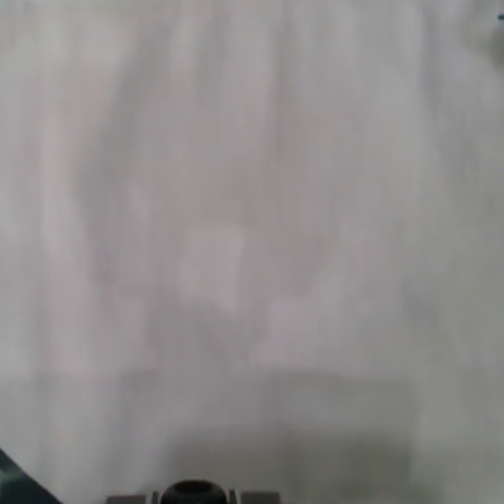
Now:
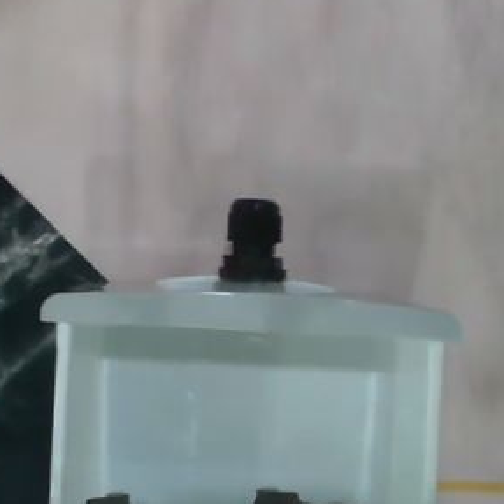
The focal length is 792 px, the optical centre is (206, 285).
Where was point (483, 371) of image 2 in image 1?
out of view
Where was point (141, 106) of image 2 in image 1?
[50, 251]
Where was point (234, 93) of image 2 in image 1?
[166, 230]
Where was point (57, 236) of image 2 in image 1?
out of view
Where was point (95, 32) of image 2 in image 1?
out of view
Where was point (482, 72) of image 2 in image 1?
[472, 191]
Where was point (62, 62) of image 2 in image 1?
out of view
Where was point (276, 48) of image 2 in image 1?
[215, 172]
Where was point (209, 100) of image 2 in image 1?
[135, 240]
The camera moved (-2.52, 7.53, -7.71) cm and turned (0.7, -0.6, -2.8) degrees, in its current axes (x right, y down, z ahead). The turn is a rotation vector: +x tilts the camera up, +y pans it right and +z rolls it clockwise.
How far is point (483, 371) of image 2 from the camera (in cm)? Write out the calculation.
Same point in image 1: out of view, so can't triangulate
Depth by eye ≈ 40.2 cm
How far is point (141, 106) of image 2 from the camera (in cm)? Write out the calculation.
Same point in image 1: (50, 251)
Lens distortion: small
Without the rotation = (50, 251) rotated by (-0.7, 0.6, 2.8) degrees = (60, 253)
Parallax in y = 253 - 106 = 147 px
Pixels from centre = 253 - 285 = -32 px
Depth = (focal length × move down - pixels from centre × move ahead) / parallax = (792 × 7.53 - (-32) × (-7.71)) / 147 = (5963.76 - 246.72) / 147 = 5717.04 / 147 = 38.9 cm
